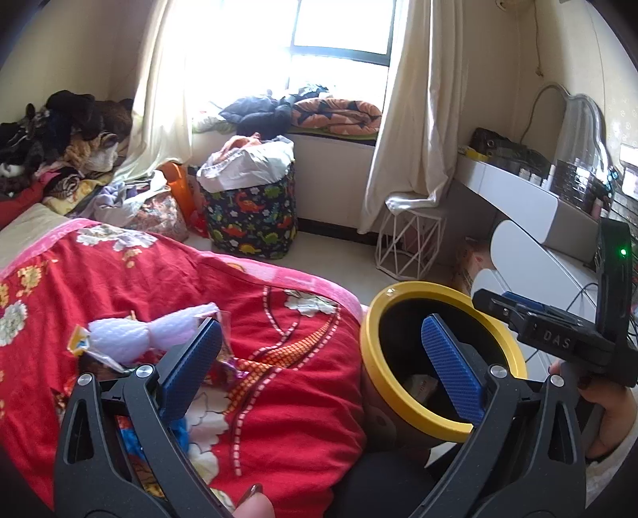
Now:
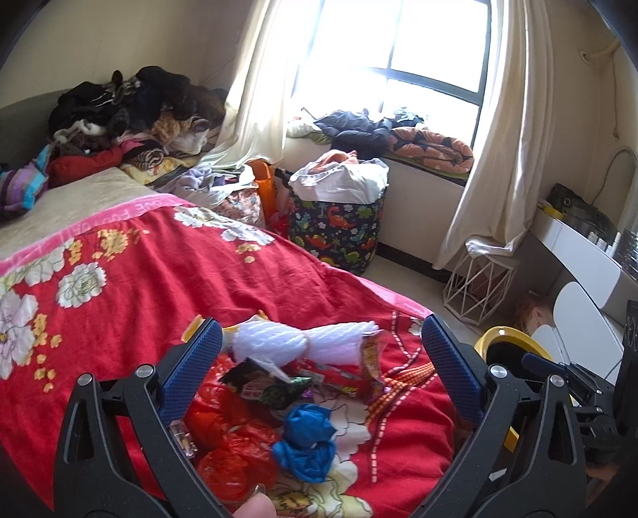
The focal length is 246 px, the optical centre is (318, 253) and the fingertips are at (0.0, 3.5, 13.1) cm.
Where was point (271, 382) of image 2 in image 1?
[110, 373]
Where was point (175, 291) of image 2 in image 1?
[69, 309]
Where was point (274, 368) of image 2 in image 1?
[107, 360]
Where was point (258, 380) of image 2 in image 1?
[100, 372]
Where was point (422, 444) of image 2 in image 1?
[300, 432]
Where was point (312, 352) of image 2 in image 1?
[157, 342]
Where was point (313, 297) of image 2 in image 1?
[180, 288]
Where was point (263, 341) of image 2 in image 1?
[100, 336]
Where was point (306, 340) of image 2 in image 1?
[147, 331]
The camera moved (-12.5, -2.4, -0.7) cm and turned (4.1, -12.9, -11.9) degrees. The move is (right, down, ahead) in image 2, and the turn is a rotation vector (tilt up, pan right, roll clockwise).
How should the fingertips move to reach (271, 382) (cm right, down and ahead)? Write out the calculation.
In image 1: (110, 373)
Lens distortion: too large to triangulate
Depth ≈ 17.8 cm
Right of the camera ≈ -3.8 cm
Down from the camera ≈ 10.5 cm
Offset = (right, down, depth) - fingertips = (-3.8, 10.5, 17.8) - (0.0, 3.5, 13.1) = (-3.8, 7.0, 4.7) cm
Would the fingertips close on that exact spot? no
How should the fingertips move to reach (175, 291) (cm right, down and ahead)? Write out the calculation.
In image 1: (69, 309)
Lens distortion: too large to triangulate
Depth ≈ 28.8 cm
Right of the camera ≈ -19.3 cm
Down from the camera ≈ 5.1 cm
Offset = (right, down, depth) - fingertips = (-19.3, 5.1, 28.8) - (0.0, 3.5, 13.1) = (-19.3, 1.6, 15.7) cm
Would the fingertips close on that exact spot? no
